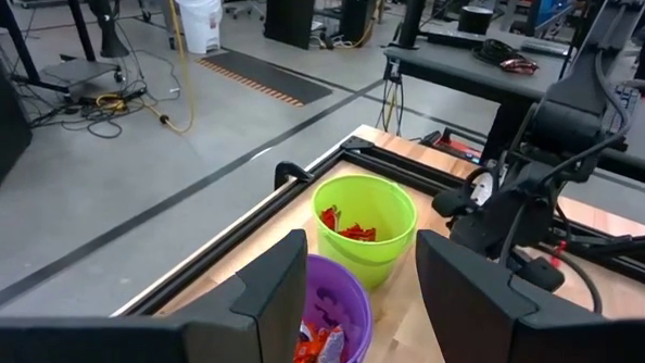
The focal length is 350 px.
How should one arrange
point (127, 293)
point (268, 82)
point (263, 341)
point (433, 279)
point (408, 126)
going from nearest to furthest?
point (263, 341) < point (433, 279) < point (127, 293) < point (408, 126) < point (268, 82)

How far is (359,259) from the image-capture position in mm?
445

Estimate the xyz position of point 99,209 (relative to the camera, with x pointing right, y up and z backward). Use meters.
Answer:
(-1.148, -0.143, -1.822)

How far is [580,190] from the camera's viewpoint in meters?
2.25

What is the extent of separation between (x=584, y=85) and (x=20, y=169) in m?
2.62

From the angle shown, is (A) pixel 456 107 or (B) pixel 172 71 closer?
(A) pixel 456 107

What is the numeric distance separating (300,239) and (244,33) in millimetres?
4998

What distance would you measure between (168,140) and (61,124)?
0.79 meters

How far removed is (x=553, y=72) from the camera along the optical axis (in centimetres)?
94.6

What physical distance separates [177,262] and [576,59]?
5.194 ft

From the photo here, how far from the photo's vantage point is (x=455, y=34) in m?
1.10

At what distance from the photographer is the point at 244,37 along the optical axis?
445.8 cm

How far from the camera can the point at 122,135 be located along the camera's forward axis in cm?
241.4

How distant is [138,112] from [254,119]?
873mm

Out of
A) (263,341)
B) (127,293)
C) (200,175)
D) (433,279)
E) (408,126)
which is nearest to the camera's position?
(263,341)

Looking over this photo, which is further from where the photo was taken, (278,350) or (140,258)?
(140,258)

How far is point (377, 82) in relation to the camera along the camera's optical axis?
11.588 feet

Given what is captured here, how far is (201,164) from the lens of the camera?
7.231ft

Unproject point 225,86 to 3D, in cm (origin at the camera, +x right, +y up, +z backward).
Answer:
(-88.0, 86.0, -320.6)

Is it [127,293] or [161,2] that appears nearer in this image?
[127,293]

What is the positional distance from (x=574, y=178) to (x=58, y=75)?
11.123 feet

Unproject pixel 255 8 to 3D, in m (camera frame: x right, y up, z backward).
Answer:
(-0.992, 2.574, -5.235)

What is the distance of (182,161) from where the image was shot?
2.21 m
